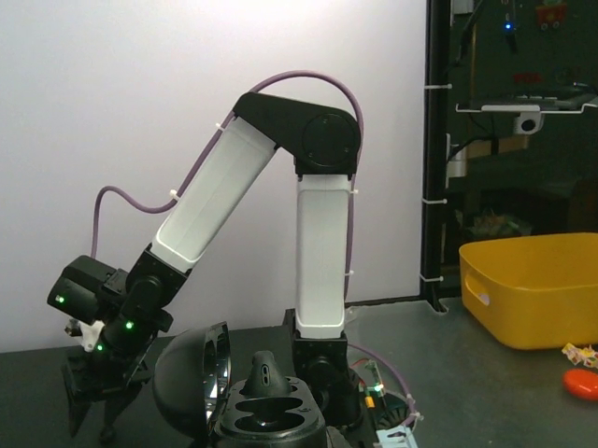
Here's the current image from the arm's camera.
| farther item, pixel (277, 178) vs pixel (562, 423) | pixel (277, 178) |
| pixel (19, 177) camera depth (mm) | 704 |
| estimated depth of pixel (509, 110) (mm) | 655 |
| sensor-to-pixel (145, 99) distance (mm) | 697 |
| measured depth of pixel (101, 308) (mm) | 453 |
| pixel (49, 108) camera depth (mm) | 680 |
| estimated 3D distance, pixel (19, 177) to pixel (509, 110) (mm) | 844 |
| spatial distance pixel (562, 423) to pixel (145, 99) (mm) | 783 |
